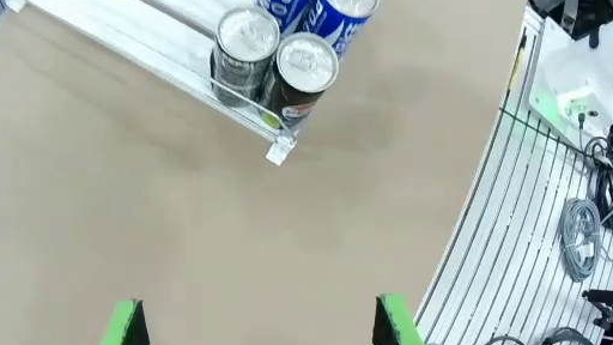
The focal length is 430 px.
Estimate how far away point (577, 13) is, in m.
1.657
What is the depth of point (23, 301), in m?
0.384
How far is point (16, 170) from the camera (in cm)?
40.7
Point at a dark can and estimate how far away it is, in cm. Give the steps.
Location: (305, 66)
Edges: (275, 60), (320, 95)
Size in the image = √((320 - 275)² + (95 - 60)²) = 57 px
Physical size ≈ 4.6 cm
Depth = focal length × physical size / size in the image = 430 × 4.6 / 57 = 34.7 cm
